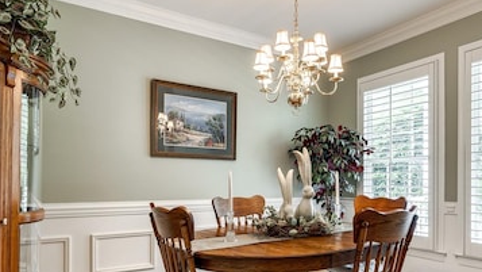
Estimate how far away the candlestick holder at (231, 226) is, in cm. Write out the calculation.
Edge pixels: (230, 210), (230, 242)
Actual size ≈ 20.3 cm
Apparent size = 242 - 210 = 32 px
Focal length ≈ 370 px
Distance from the camera = focal length × actual size / apparent size = 370 × 20.3 / 32 = 234.7 cm
